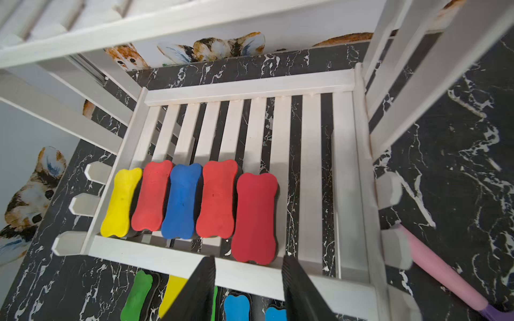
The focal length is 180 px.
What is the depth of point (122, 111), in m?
0.239
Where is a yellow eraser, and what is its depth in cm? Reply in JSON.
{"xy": [116, 221], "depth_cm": 19.1}
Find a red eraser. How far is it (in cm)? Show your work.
Location: (254, 243)
Edges: (236, 218), (274, 219)
Apparent size = √((274 - 236)² + (219 - 218)²) = 38 px
Physical size ≈ 3.4 cm
Distance from the camera = focal length × physical size / apparent size = 180 × 3.4 / 38 = 16.1 cm
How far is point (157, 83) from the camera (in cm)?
50.5
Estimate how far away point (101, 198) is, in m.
0.215
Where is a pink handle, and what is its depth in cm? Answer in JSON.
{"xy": [425, 258], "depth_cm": 21.9}
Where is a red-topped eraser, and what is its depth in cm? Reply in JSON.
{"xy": [215, 223], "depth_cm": 16.6}
